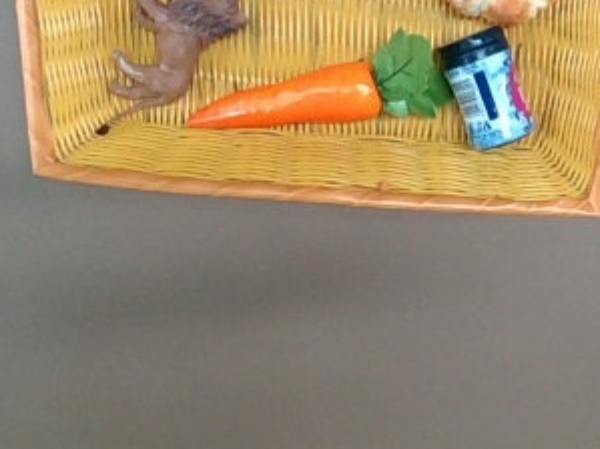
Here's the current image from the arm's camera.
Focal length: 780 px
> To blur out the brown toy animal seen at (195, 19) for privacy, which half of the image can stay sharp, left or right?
Right.
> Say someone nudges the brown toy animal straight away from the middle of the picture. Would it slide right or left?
Left.
